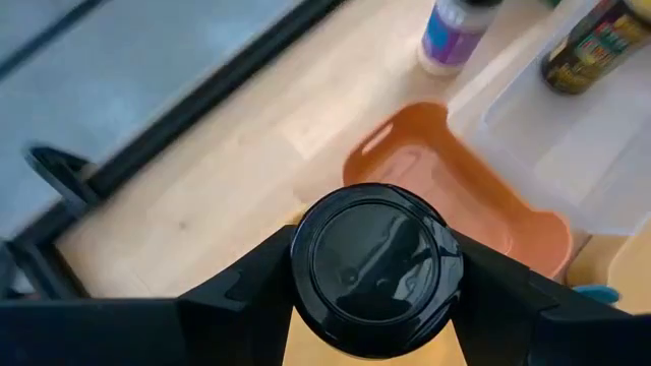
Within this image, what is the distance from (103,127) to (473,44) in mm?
1387

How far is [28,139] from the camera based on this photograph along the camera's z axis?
125.1 centimetres

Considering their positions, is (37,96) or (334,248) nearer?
(334,248)

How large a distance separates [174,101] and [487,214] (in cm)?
29.9

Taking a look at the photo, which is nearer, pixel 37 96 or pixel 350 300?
pixel 350 300

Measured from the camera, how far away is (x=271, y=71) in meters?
0.325

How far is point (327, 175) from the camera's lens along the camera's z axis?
0.988 feet

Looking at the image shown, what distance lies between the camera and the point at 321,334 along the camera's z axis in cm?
7.8

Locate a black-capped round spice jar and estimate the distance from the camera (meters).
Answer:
[375,269], 0.082 meters

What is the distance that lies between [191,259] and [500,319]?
0.896 ft

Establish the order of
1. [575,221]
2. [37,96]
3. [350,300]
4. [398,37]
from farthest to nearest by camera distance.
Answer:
[37,96]
[398,37]
[575,221]
[350,300]

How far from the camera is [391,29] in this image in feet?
1.082

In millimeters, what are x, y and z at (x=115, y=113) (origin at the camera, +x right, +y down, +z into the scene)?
(-818, -283, 1253)

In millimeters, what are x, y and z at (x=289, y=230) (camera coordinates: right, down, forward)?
(-12, 13, 100)

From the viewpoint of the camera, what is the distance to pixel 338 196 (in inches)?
3.55

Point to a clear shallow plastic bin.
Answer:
(570, 132)

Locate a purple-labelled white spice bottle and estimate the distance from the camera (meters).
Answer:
(451, 37), 0.259 meters

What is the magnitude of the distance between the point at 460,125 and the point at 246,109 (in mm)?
203

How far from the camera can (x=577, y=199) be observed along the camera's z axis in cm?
28.6

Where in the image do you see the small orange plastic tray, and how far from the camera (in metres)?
[463, 198], 0.287 metres

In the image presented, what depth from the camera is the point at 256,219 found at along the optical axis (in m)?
0.295
